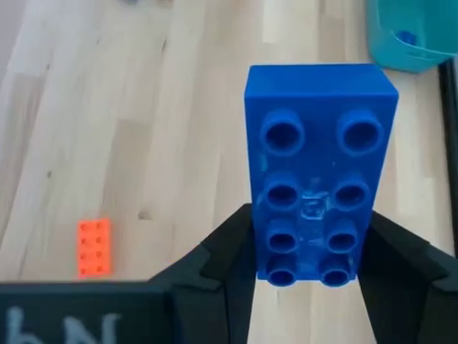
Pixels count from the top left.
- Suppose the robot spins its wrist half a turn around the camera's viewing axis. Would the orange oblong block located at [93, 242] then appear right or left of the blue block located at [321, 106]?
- Right.
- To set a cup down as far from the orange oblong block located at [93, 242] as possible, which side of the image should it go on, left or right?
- Right.
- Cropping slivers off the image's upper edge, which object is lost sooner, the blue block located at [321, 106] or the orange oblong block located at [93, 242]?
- The blue block.
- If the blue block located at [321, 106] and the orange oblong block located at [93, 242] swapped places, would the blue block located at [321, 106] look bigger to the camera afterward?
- No.
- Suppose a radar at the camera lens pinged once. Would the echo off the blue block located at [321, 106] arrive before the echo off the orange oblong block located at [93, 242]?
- Yes.
